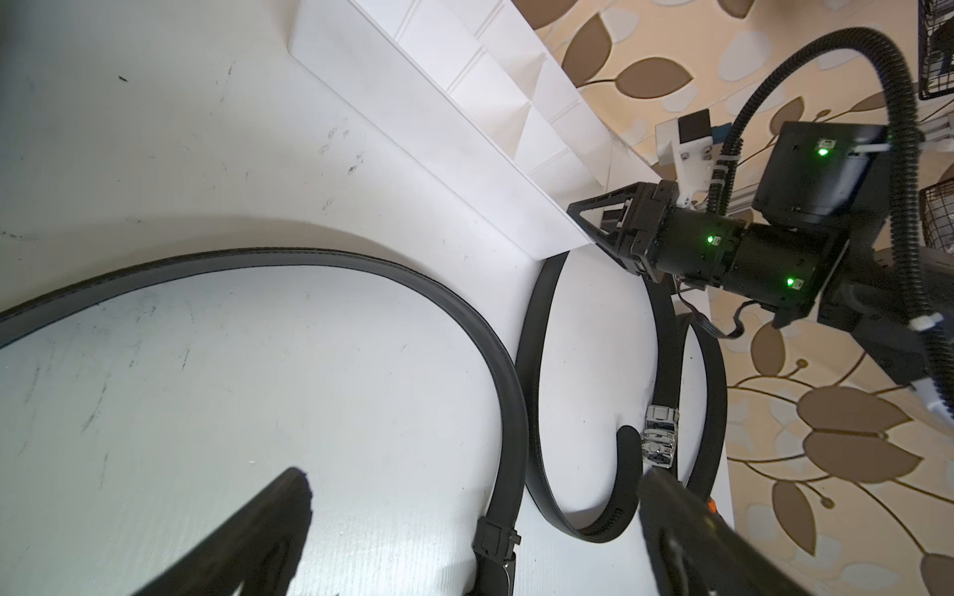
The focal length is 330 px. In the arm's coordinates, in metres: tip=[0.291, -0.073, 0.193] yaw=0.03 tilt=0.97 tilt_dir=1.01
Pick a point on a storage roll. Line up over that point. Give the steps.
Storage roll: pixel (438, 143)
Where the gripper would land: (312, 435)
Gap right in the image ≈ 0.064 m
Gap up in the image ≈ 0.223 m
Image right, in the arm's axes = (cos(yaw), sin(yaw)) = (cos(0.03), sin(0.03)) = (1.000, 0.030)
Image up, in the arm's axes = (-sin(yaw), cos(yaw)) = (-0.030, 1.000)
Move = gap right · image right + gap up · image up = 0.064 · (1.000, 0.030) + 0.223 · (-0.030, 1.000) = (0.057, 0.225) m
Target = tip + move = (0.291, -0.073) + (0.057, 0.225) = (0.348, 0.152) m
Distance to move = √(0.057² + 0.225²) = 0.232 m
Lined up already (within 0.02 m)? 0.232 ≥ 0.02, so no
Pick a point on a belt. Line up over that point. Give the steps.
Belt: pixel (537, 320)
Where the gripper would land: (312, 435)
Gap right in the image ≈ 0.210 m
Gap up in the image ≈ 0.099 m
Image right, in the arm's axes = (cos(yaw), sin(yaw)) = (cos(0.03), sin(0.03)) = (1.000, 0.030)
Image up, in the arm's axes = (-sin(yaw), cos(yaw)) = (-0.030, 1.000)
Move = gap right · image right + gap up · image up = 0.210 · (1.000, 0.030) + 0.099 · (-0.030, 1.000) = (0.207, 0.105) m
Target = tip + move = (0.291, -0.073) + (0.207, 0.105) = (0.498, 0.032) m
Distance to move = √(0.207² + 0.105²) = 0.232 m
Lined up already (within 0.02 m)? 0.232 ≥ 0.02, so no
